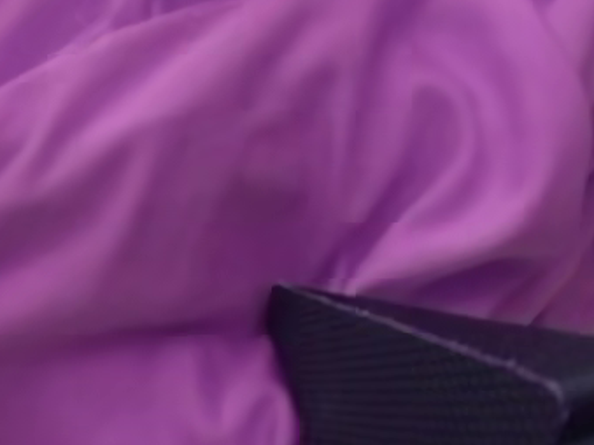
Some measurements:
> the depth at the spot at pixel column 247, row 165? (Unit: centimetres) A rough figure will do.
Roughly 10cm from the viewpoint.
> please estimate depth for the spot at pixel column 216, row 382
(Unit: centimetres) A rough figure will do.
It's roughly 10cm from the lens.
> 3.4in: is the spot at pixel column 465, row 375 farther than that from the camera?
no
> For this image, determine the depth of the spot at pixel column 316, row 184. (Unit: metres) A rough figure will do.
0.11m.
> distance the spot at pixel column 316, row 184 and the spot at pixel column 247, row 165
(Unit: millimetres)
Roughly 15mm.
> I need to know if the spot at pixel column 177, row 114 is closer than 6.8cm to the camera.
no
